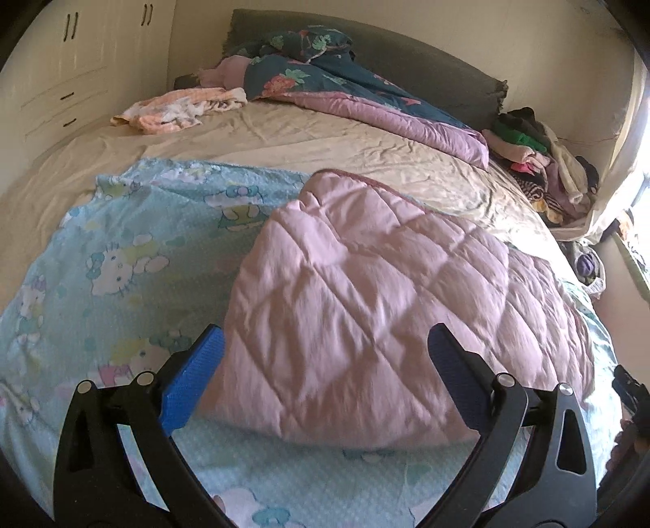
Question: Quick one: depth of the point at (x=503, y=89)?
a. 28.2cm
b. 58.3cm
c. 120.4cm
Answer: c. 120.4cm

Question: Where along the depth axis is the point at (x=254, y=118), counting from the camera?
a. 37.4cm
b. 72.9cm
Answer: b. 72.9cm

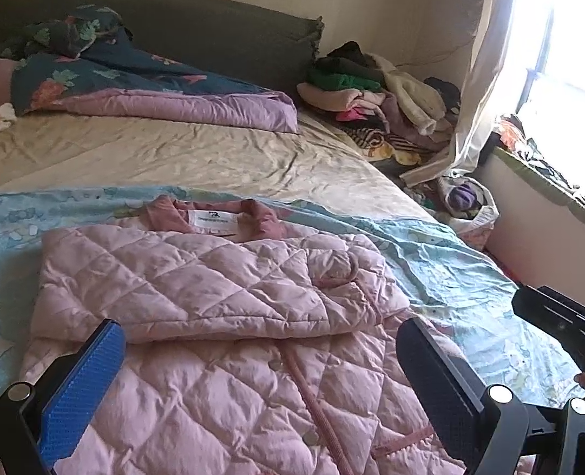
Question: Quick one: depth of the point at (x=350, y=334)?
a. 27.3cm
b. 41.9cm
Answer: b. 41.9cm

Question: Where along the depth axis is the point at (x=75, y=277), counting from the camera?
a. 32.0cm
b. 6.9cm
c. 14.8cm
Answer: a. 32.0cm

